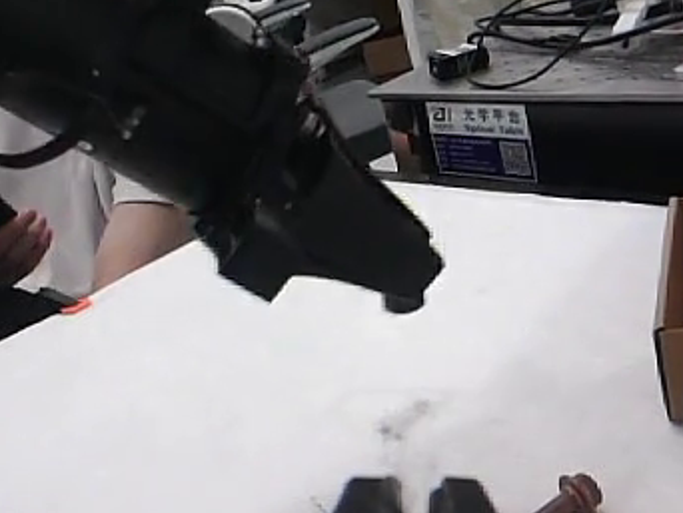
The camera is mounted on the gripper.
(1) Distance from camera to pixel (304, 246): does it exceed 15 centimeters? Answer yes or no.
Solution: yes
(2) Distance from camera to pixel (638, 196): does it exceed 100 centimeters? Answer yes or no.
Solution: no
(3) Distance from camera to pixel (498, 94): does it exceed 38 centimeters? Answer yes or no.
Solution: yes
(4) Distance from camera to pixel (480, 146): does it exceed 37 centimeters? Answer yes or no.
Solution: yes
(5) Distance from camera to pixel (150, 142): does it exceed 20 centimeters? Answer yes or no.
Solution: yes
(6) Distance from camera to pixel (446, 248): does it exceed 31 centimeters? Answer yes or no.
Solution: yes
